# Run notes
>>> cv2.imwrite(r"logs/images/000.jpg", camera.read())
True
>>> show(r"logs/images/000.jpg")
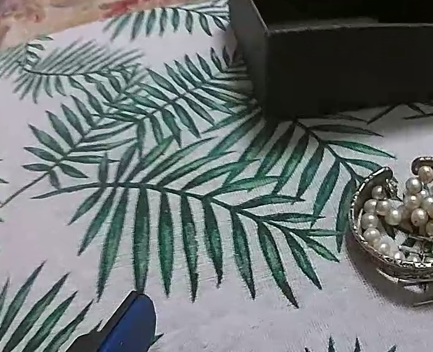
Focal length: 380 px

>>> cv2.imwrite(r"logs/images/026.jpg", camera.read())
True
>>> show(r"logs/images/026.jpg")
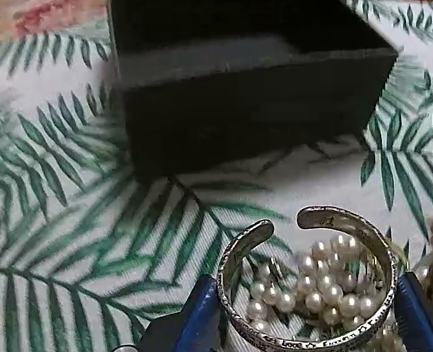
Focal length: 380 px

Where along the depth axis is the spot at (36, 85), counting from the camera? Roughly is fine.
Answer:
Roughly 9 inches.
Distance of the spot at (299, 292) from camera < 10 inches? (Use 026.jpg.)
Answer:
Yes.
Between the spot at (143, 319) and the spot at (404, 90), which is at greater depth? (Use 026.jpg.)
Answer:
The spot at (404, 90).
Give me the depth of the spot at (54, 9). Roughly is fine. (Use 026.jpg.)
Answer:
Roughly 37 inches.
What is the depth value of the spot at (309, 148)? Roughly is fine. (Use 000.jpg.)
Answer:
Roughly 7 inches.
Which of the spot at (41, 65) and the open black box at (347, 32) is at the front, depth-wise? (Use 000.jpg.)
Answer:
The open black box at (347, 32).
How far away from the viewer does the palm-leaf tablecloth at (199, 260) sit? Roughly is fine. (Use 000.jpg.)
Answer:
Roughly 6 inches.
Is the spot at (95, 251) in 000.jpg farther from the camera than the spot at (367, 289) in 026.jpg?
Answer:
Yes.
